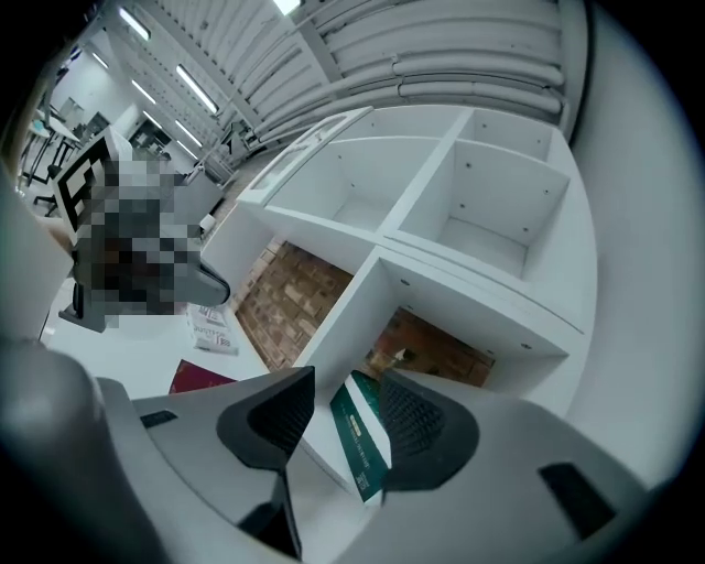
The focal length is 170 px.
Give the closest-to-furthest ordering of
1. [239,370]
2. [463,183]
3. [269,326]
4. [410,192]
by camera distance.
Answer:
[410,192]
[463,183]
[239,370]
[269,326]

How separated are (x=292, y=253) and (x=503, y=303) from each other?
2.637 feet

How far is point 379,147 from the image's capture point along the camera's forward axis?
0.39 metres

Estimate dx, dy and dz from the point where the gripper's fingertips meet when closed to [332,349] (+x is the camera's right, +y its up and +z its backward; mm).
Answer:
(-19, -40, -128)

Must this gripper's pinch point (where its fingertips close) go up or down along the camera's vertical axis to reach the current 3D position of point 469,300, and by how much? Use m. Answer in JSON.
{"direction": "up", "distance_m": 0.038}

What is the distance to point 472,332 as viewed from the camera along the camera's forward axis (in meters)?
0.24

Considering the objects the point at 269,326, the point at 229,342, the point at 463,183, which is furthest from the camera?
the point at 269,326

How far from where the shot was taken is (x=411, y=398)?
0.08 m

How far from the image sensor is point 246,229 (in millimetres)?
669

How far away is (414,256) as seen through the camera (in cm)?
20.0

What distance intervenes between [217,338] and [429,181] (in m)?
0.78

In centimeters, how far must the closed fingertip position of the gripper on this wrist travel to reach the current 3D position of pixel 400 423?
5.5

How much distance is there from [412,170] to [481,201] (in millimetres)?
209

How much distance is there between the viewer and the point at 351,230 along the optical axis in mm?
259

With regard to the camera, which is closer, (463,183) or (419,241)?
(419,241)

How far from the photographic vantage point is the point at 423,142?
311 mm

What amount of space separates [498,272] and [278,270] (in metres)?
0.82

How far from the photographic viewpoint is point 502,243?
0.37 metres

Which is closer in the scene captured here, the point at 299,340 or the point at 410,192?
the point at 410,192

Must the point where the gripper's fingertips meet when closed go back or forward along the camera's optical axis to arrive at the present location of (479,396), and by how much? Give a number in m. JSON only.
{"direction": "back", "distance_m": 0.048}

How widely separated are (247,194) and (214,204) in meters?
2.18

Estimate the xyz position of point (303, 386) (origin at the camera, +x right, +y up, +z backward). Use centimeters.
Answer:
(-2.9, -6.2, -9.2)

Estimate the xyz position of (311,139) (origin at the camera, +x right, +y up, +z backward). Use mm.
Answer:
(-155, 584, -528)

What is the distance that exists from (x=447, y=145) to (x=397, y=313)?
17.60 inches

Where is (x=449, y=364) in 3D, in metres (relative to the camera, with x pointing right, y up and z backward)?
(0.264, -0.207, -0.379)

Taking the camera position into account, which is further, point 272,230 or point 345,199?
point 272,230

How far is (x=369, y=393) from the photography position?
19.2cm
